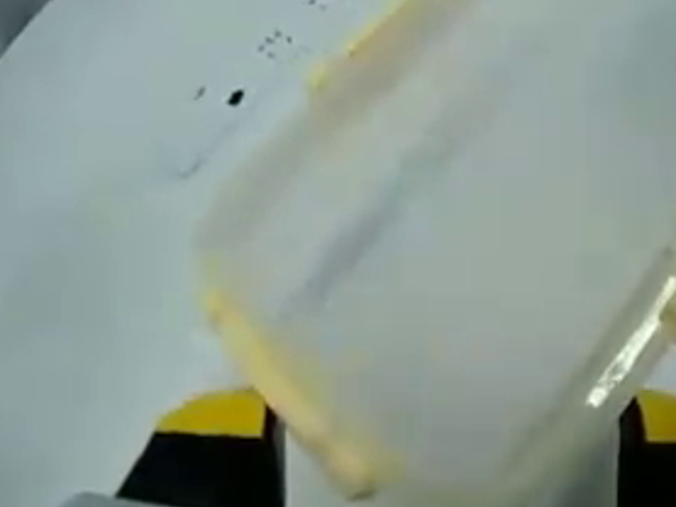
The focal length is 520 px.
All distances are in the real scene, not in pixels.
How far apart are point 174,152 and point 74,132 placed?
0.146 metres

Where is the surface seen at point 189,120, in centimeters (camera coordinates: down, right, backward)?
(-7.4, -9.0, -28.9)

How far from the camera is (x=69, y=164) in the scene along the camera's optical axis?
0.343m

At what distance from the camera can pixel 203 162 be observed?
0.264 metres

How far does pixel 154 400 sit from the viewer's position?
214 mm

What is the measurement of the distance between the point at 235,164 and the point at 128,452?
0.149m

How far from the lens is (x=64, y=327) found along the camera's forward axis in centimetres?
26.7

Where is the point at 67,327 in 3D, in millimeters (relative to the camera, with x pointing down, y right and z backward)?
(48, -157, -265)

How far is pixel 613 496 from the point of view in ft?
0.398

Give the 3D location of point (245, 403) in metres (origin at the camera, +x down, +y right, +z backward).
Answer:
(0.034, -0.022, -0.112)

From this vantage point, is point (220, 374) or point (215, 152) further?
point (215, 152)

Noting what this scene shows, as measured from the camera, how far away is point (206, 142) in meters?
0.271

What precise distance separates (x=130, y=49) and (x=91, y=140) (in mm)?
93

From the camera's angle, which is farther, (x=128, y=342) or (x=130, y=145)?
(x=130, y=145)

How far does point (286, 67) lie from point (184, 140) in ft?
0.237

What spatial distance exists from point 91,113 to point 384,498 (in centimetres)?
34.5

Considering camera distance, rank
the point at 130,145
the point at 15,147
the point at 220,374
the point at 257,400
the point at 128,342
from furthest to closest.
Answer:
the point at 15,147 > the point at 130,145 > the point at 128,342 > the point at 220,374 > the point at 257,400

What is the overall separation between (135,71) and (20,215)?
14.7 cm

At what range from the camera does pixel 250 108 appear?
10.48 inches

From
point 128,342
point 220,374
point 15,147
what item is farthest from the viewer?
point 15,147

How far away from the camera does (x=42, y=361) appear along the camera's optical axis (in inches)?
10.48

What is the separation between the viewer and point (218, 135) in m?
0.268
